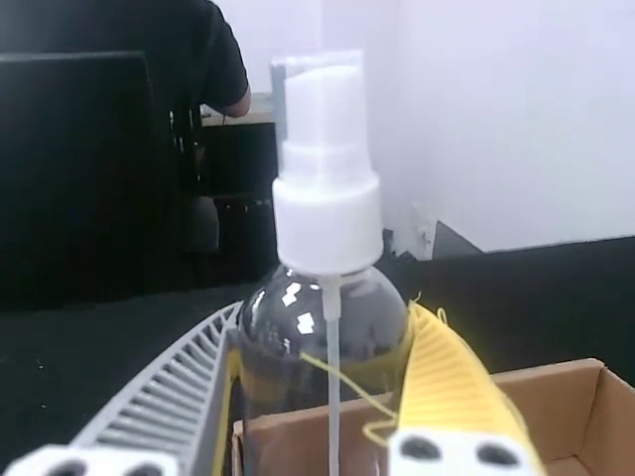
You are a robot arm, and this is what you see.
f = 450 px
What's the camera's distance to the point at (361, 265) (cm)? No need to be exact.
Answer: 10 cm
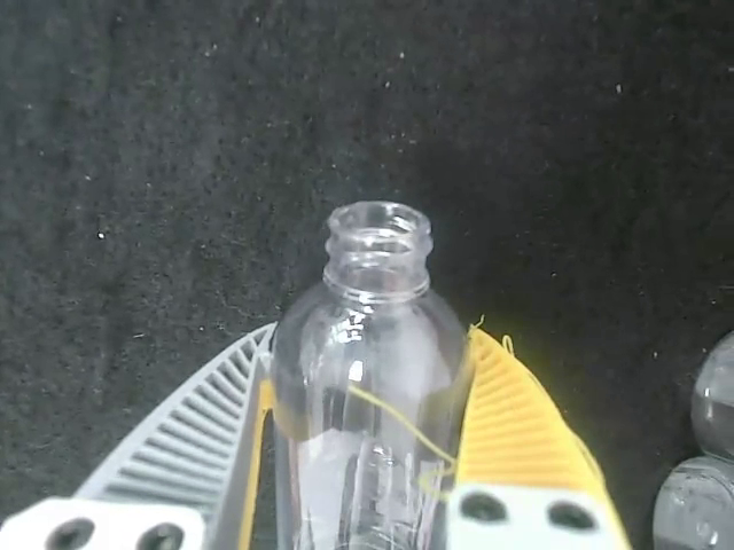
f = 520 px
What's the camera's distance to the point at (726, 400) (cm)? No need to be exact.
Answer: 13 cm
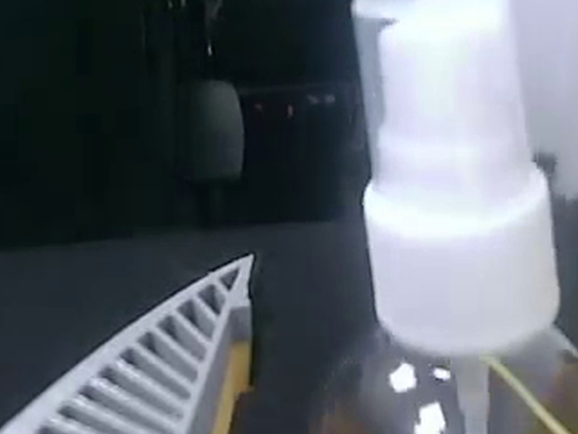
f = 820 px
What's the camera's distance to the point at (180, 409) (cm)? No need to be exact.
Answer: 10 cm
